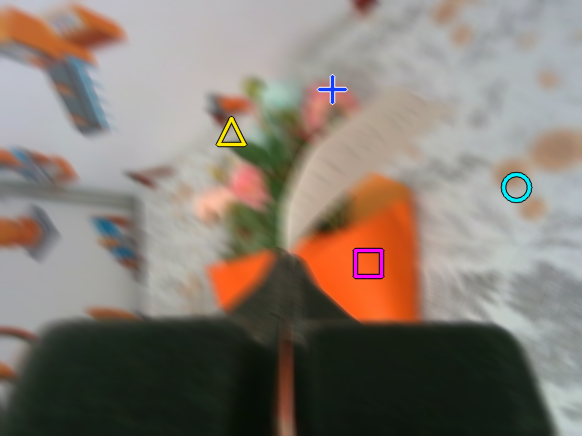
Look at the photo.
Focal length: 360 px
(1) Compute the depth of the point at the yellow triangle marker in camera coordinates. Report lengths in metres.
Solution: 0.675
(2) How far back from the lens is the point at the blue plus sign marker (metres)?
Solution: 0.416
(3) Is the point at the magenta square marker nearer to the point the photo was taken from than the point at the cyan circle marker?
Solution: No
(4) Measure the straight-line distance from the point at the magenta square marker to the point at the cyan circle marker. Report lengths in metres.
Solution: 0.162
